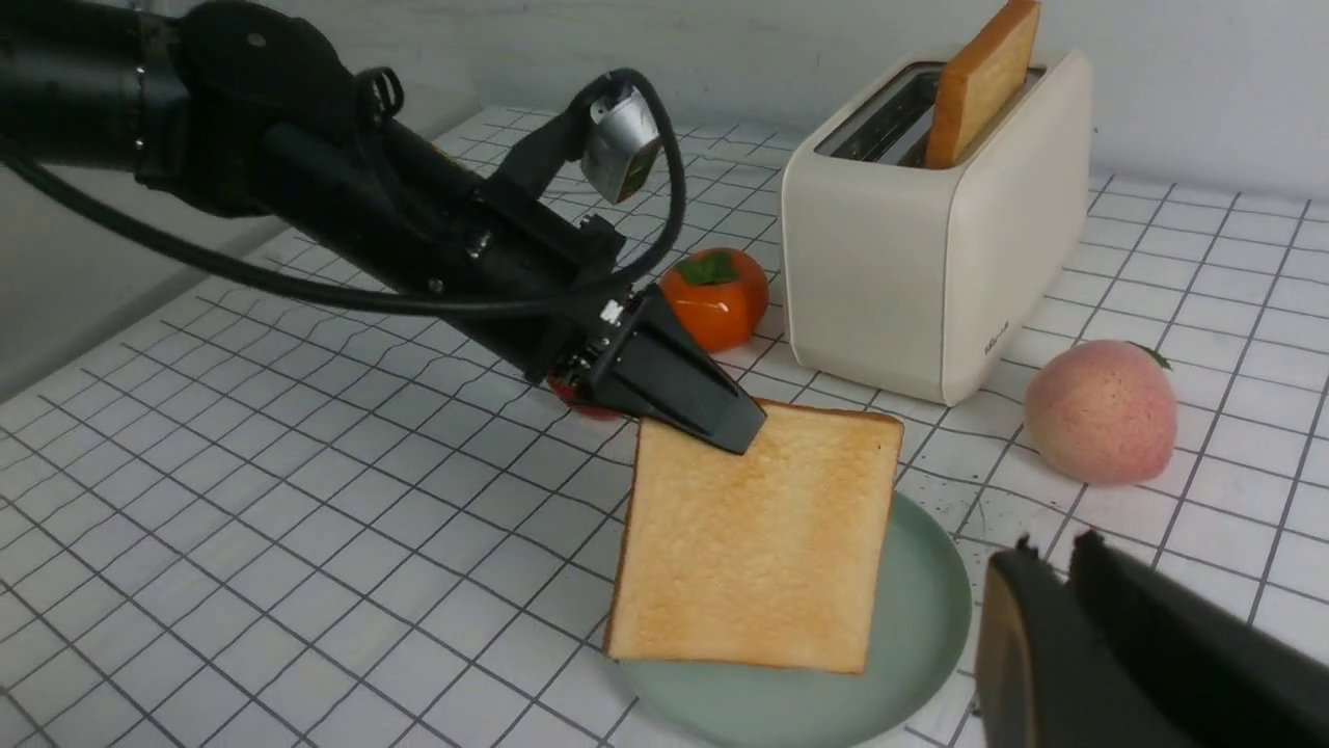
Is the sign of range_to(the toast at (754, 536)) minus range_to(the orange persimmon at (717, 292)) negative or positive?
Negative
If a fog effect that thickens with distance were added to this image, which of the orange persimmon or the toast would look more washed out?
The orange persimmon
